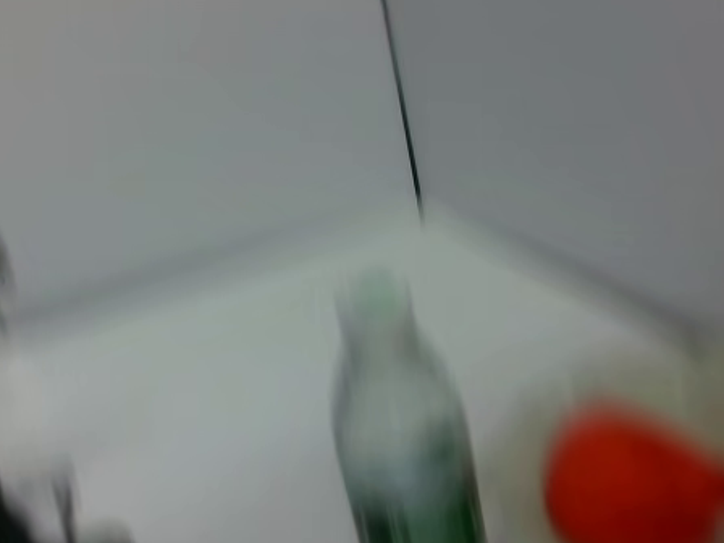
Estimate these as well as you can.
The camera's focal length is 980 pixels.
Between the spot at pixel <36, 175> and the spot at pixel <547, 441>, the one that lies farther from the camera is the spot at pixel <36, 175>.
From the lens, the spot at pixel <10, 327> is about 855 mm away.
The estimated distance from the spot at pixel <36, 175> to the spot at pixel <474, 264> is 384 mm.
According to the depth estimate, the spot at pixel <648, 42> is 596 mm from the camera.
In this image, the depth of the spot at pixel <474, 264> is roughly 866 mm.
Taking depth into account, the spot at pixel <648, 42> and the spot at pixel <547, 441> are 252 mm apart.
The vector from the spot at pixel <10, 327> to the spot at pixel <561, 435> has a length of 538 mm.
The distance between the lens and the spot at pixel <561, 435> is 511 mm.
